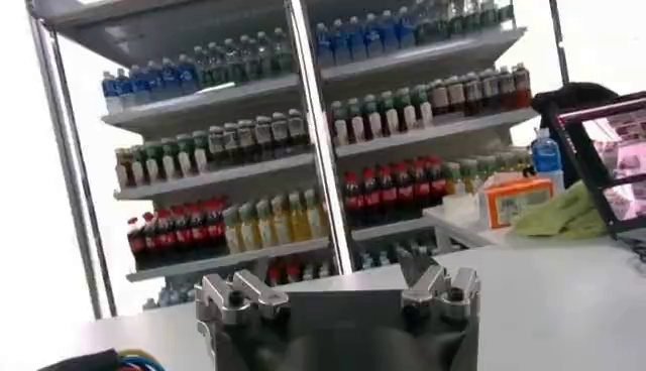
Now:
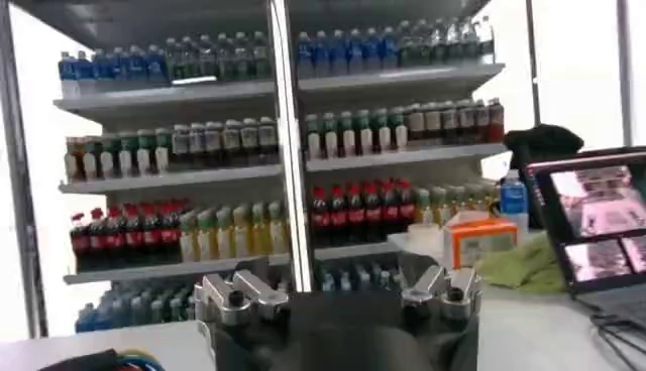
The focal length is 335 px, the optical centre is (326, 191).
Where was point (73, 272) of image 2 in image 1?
[134, 271]
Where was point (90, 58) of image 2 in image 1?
[128, 75]
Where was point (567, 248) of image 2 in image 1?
[605, 191]
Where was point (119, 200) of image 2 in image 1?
[165, 203]
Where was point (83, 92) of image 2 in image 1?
[125, 106]
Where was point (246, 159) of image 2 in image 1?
[279, 152]
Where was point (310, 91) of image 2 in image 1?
[333, 79]
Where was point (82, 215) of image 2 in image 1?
[136, 219]
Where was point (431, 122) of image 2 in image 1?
[455, 95]
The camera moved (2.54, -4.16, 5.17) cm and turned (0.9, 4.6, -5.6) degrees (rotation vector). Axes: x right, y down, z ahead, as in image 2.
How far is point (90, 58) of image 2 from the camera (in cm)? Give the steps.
Same point in image 1: (128, 75)
Lens distortion: small
Corrected for the turn = (128, 75) rotated by (-0.9, -4.6, 5.6) degrees = (104, 54)
Parallax in x = 104 - 90 = 14 px
Pixels from centre = 104 - 326 = -222 px
Depth = (focal length * move right - pixels from centre * move ahead) / parallax = (335 * 2.54 - (-222) * 5.17) / 14 = (850.9 - (-1147.74)) / 14 = 1998.64 / 14 = 142.8 cm
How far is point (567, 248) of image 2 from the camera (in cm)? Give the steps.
Same point in image 1: (605, 191)
Lens distortion: small
Corrected for the turn = (605, 191) rotated by (-0.9, -4.6, 5.6) degrees = (561, 220)
Parallax in y = 220 - 248 = -28 px
Pixels from centre = 220 - 191 = 29 px
Depth = (focal length * move down - pixels from centre * move ahead) / parallax = (335 * (-4.16) - 29 * 5.17) / (-28) = (-1393.6 - 149.93) / (-28) = -1543.53 / (-28) = 55.1 cm
